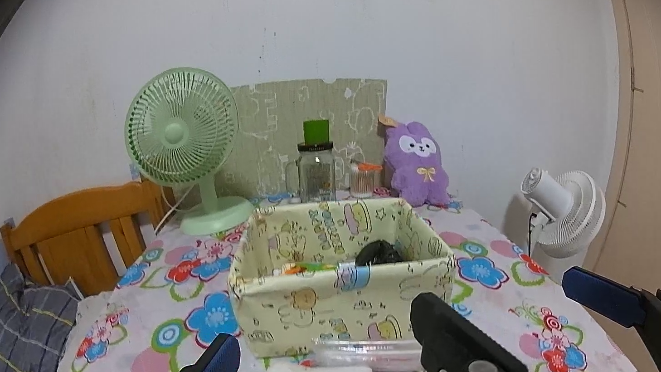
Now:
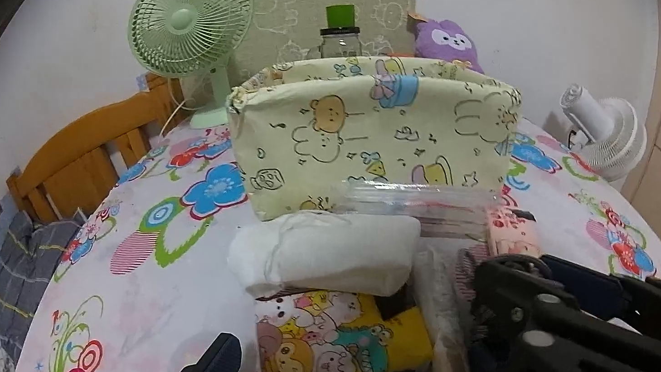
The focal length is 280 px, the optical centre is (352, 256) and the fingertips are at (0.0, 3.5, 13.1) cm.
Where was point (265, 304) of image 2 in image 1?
out of view
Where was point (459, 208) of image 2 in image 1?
[400, 360]
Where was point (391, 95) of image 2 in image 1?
[349, 283]
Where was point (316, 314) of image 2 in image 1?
out of view
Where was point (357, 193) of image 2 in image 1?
[327, 353]
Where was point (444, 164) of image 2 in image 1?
[392, 320]
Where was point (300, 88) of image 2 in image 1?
[284, 282]
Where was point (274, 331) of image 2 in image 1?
out of view
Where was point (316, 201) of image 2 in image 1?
[297, 349]
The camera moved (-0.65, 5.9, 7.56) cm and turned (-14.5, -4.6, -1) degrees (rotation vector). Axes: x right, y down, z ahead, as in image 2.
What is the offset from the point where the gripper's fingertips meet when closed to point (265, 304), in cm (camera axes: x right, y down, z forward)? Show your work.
In image 1: out of view, so can't triangulate
Estimated depth ~ 12.6 cm
Right of the camera ~ -4.1 cm
Down from the camera ~ 2.2 cm
Offset = (right, down, depth) - fingertips = (-4.1, 2.2, 12.6) - (0.0, 3.5, 13.1) = (-4.1, -1.3, -0.5) cm
Between the fingers? maybe
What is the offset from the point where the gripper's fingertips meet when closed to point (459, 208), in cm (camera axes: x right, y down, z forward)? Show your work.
In image 1: (400, 360)
Lens distortion: too large to triangulate
Estimated depth ~ 16.3 cm
Right of the camera ~ 6.7 cm
Down from the camera ~ -3.0 cm
Offset = (right, down, depth) - fingertips = (6.7, -3.0, 16.3) - (0.0, 3.5, 13.1) = (6.7, -6.5, 3.2) cm
Between the fingers? no
